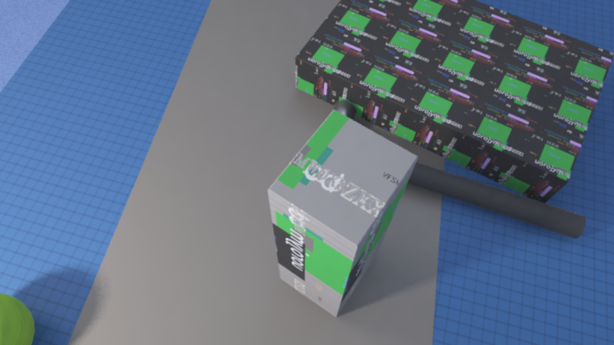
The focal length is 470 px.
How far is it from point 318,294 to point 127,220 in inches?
8.60

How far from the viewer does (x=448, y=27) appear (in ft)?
1.81

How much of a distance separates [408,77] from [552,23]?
0.27 m

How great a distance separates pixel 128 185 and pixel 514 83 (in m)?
0.43

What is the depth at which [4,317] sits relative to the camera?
389 mm

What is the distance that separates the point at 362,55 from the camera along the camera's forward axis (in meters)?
0.53

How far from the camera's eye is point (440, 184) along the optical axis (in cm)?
48.9

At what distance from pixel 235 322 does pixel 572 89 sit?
428 mm

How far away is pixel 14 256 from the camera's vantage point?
1.548 ft

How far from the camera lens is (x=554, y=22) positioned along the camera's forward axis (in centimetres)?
63.2

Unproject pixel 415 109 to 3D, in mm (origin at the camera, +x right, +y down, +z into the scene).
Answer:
(114, -67, 495)

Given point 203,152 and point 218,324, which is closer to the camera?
point 218,324

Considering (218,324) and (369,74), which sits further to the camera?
(369,74)

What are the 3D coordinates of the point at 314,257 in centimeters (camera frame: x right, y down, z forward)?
(0.6, 6.1, 33.9)

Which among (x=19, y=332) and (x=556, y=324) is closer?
(x=19, y=332)

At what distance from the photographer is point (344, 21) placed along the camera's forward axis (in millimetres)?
555

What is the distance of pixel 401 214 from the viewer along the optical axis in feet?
1.63
